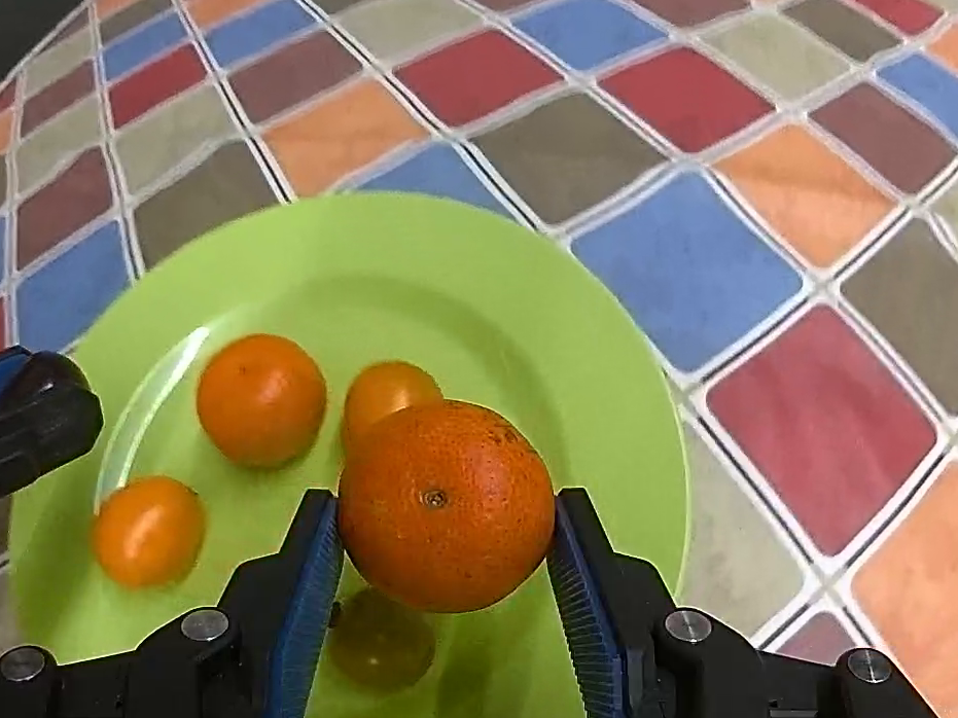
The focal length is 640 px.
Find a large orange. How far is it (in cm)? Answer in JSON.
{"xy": [444, 496], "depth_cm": 9.9}
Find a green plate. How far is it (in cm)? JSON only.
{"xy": [369, 278], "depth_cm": 22.0}
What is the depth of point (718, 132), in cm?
25.7
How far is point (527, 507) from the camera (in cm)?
10.2
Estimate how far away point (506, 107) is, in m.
0.283
